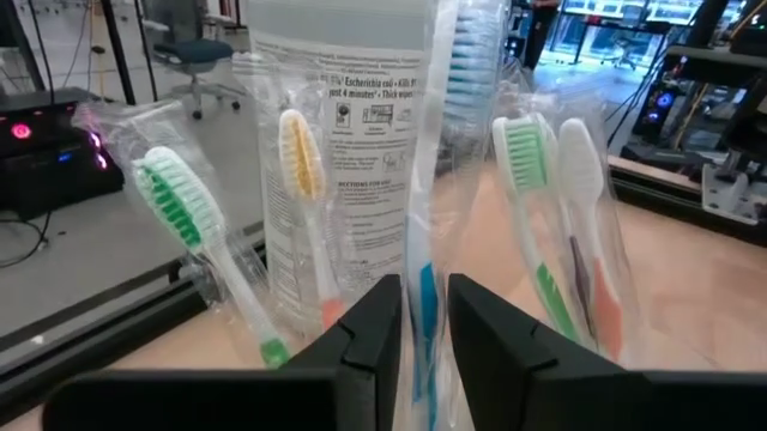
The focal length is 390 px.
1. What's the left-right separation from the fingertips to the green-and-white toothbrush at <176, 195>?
61mm left or so.
